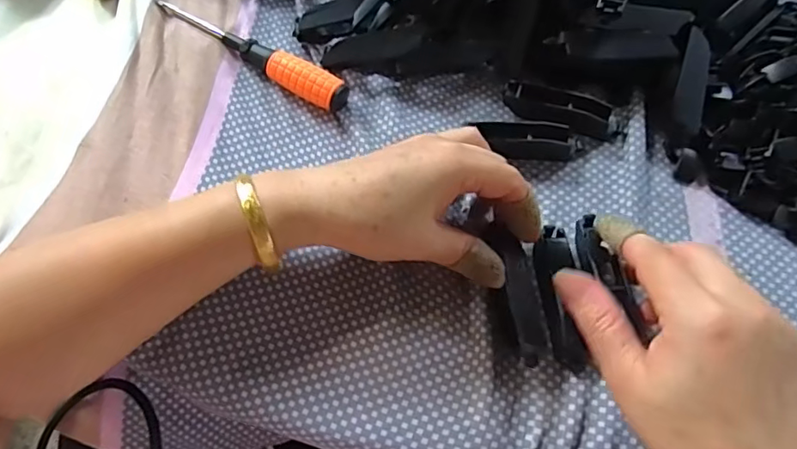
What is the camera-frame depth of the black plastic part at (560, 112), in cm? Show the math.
Opposite edges: (503, 92), (618, 125)
Actual span parallel to the image plane ≈ 7.6 cm
Span in the image = √((618 - 503)² + (125 - 92)²) = 120 px
Focal length ≈ 540 px
Distance = focal length · actual span / span in the image = 540 · 7.6 / 120 = 34.2 cm
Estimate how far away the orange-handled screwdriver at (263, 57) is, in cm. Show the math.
Opposite edges: (157, 5), (346, 100)
Actual span parallel to the image plane ≈ 14.3 cm
Span in the image = √((346 - 157)² + (100 - 5)²) = 212 px
Distance = focal length · actual span / span in the image = 540 · 14.3 / 212 = 36.4 cm
